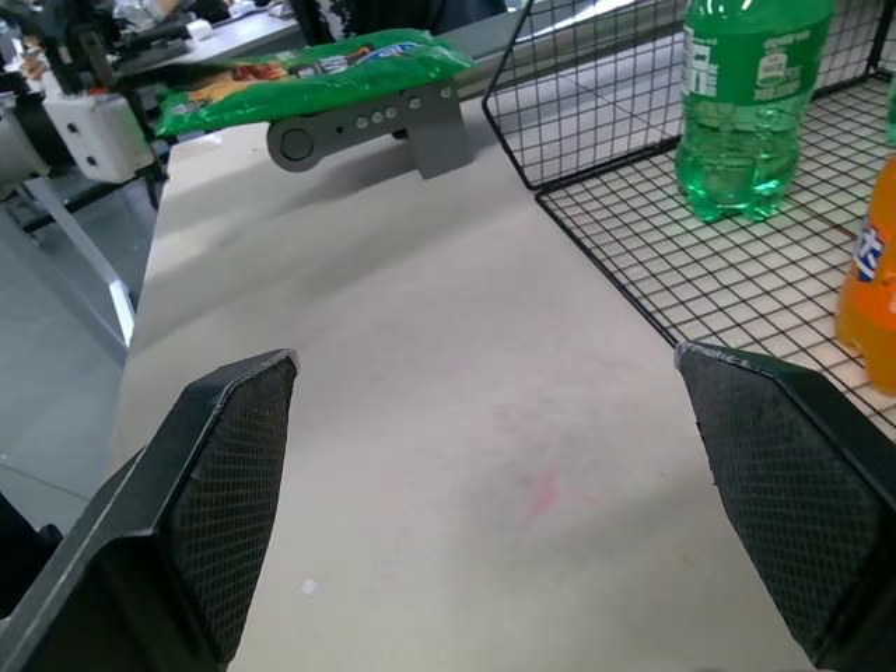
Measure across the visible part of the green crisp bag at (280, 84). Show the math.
Physical size ≈ 19.6 cm
Opposite edges: (162, 107), (457, 51)
Size in the image = √((457 − 162)² + (107 − 51)²) = 300 px
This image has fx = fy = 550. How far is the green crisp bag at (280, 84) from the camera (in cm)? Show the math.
Depth = focal length × physical size ÷ size in the image = 550 × 19.6 ÷ 300 = 35.9 cm
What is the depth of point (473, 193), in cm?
38.5
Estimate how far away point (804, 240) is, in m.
0.280
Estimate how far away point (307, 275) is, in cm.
35.4
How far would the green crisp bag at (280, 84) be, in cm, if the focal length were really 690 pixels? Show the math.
Depth = focal length × physical size ÷ size in the image = 690 × 19.6 ÷ 300 = 45.1 cm
